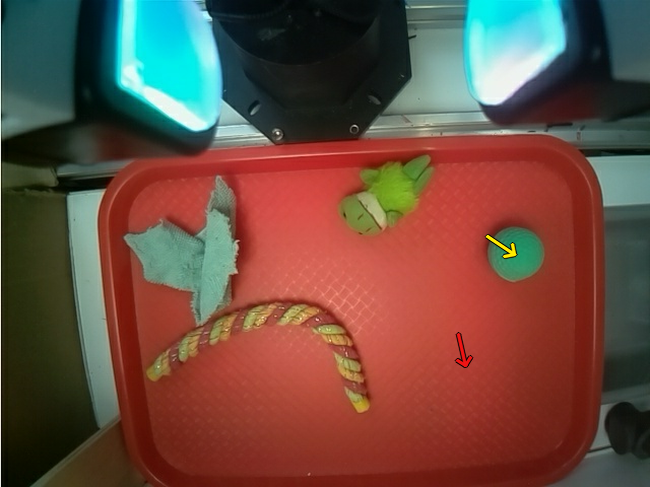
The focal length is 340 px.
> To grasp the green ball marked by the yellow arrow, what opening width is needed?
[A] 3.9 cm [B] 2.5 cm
A
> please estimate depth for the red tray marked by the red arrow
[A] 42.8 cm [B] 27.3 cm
B
